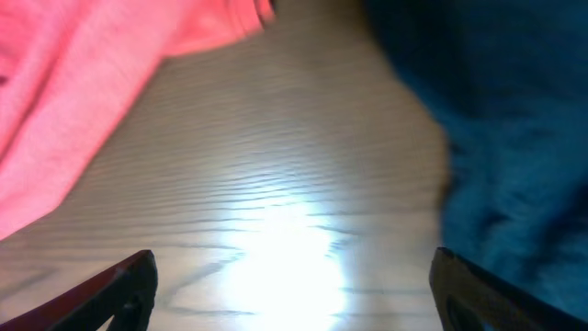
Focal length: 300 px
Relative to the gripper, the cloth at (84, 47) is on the left.
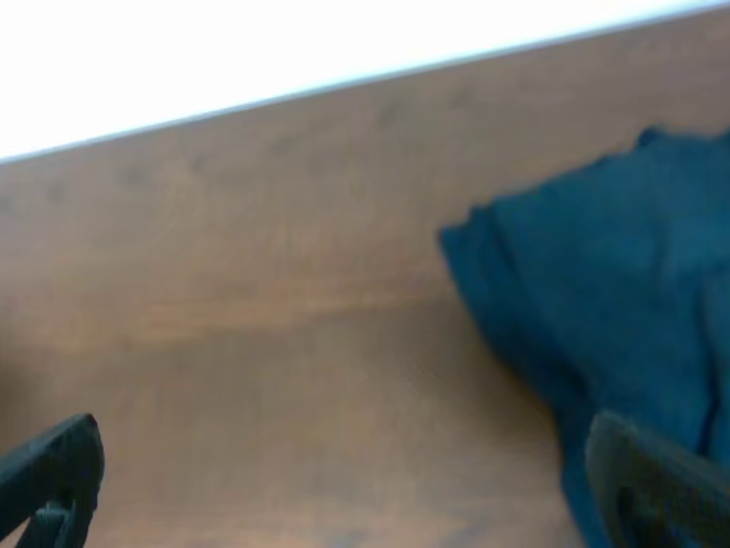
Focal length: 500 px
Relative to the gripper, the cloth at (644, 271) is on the right.
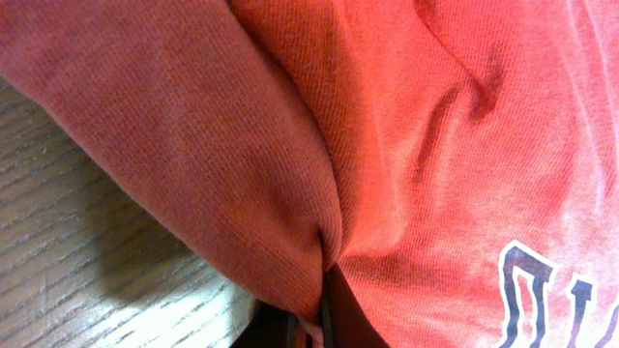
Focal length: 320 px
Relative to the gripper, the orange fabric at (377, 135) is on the right.
